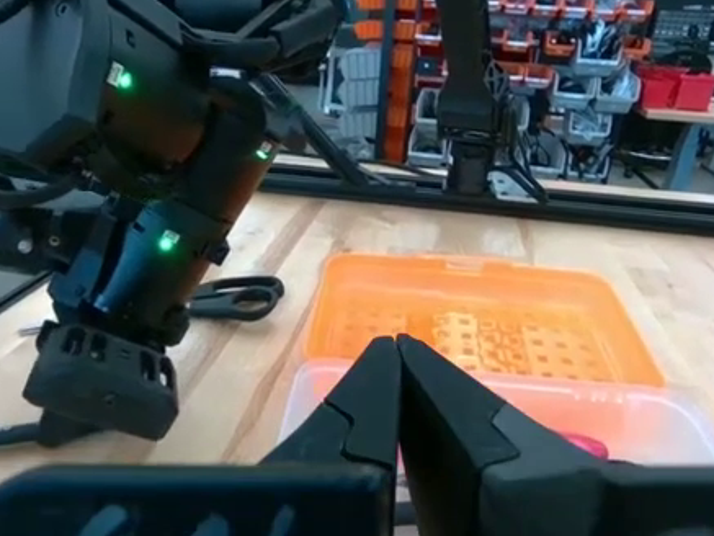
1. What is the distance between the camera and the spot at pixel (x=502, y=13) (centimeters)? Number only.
200.4
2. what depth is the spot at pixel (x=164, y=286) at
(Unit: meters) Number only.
0.246
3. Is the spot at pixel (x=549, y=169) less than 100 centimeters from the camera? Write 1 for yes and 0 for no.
0
